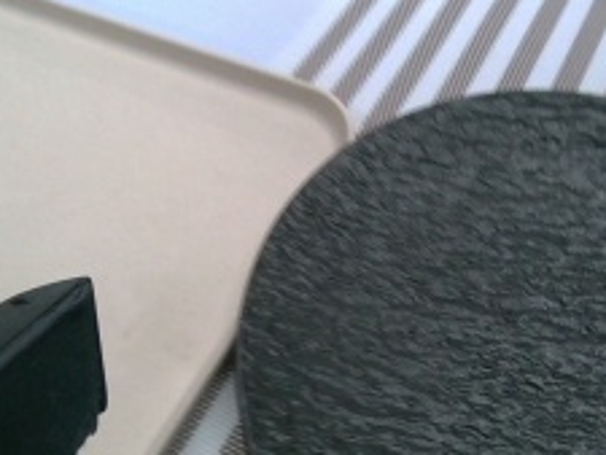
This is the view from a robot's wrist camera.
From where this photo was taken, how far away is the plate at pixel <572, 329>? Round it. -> Approximately 7 inches.
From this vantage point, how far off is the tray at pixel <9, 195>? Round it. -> Around 10 inches.
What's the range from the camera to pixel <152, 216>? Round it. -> Looks like 10 inches.
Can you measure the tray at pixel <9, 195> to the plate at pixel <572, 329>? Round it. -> Looks like 9 inches.
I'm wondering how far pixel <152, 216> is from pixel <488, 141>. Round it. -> About 6 inches, straight-line.
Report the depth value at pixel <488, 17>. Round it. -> Roughly 12 inches.
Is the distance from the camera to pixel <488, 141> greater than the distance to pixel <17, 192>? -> No.
